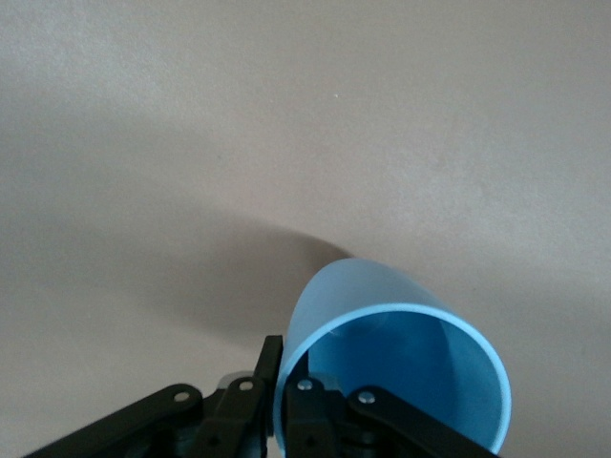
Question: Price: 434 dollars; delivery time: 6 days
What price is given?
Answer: 434 dollars

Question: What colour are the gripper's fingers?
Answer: Black

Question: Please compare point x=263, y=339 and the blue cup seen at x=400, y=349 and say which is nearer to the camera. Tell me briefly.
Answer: It's the blue cup seen at x=400, y=349.

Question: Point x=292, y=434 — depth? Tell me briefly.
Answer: Maybe 9.1 centimeters.

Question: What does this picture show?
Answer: It shows a black gripper at the rim of a light blue cup on a plain, pale surface.

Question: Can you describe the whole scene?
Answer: A black gripper with visible screws reaches in from the bottom of the view, with one of its fingers inside the open end of a light blue cup. The cup rests on a plain, pale greyish-beige surface. A soft shadow stretches across the surface to the left of the cup.

